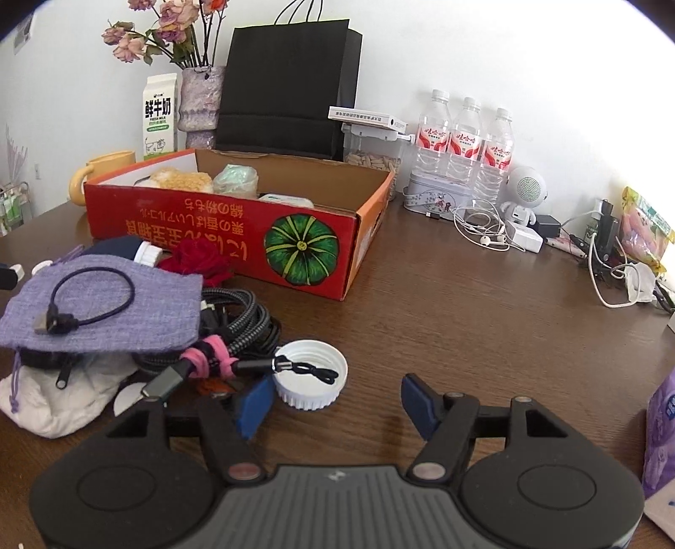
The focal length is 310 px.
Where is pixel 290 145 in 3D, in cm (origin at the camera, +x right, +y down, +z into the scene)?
(-8.8, -29.3, 52.0)

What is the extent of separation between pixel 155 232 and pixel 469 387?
0.298 metres

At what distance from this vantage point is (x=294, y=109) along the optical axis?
48.3 cm

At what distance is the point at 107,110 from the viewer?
0.672 meters

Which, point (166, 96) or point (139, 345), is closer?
point (139, 345)

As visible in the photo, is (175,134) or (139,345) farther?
(175,134)

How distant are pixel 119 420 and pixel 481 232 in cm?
50.8

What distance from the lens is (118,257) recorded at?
18.3 cm

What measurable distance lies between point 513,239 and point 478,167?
166mm

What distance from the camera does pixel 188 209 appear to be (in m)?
0.235

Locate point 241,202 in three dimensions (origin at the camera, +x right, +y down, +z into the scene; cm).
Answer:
(-7.4, -7.7, 22.0)

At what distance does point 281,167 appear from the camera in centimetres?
42.2

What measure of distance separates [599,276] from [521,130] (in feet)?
1.044

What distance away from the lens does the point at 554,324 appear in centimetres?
26.8

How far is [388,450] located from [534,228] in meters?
0.566

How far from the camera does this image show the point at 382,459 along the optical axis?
14.2 cm

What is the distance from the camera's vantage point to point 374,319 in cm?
23.7

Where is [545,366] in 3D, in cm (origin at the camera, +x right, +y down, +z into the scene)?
(17.0, 5.1, 21.4)

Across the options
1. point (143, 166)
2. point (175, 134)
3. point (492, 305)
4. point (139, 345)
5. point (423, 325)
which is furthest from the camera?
point (175, 134)

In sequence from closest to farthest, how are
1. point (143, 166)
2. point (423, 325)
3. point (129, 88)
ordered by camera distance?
1. point (423, 325)
2. point (143, 166)
3. point (129, 88)

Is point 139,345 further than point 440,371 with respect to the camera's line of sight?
No

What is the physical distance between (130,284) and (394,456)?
0.178 m

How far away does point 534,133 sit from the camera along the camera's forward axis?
46.7 cm
